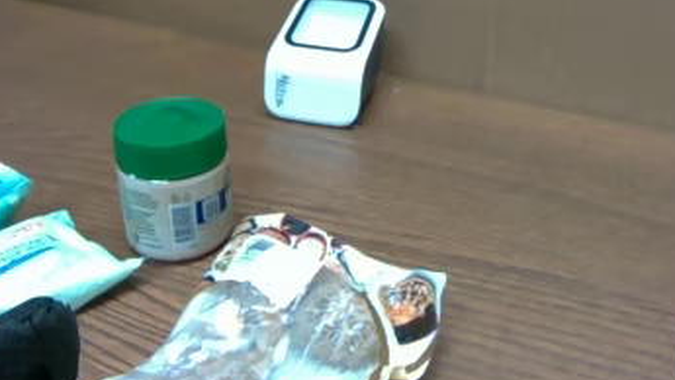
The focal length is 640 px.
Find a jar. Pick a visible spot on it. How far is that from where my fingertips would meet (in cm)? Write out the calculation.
Where the fingertips would meet: pixel (382, 333), depth ≈ 9.5 cm
Jar: pixel (169, 130), depth ≈ 37.2 cm
Forward = object depth − fingertip depth = 37.2 − 9.5 = 27.7 cm
Right of the fingertips ≈ -12.5 cm
Down from the fingertips ≈ -1.7 cm
Straight-line distance = √(forward² + right² + down²) = √(27.7² + (-12.5)² + (-1.7)²) = 30.4 cm
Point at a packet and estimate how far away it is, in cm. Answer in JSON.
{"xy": [30, 261], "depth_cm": 34.4}
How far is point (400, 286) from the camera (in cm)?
33.7
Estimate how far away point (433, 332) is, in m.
0.316
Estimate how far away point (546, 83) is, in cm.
62.3
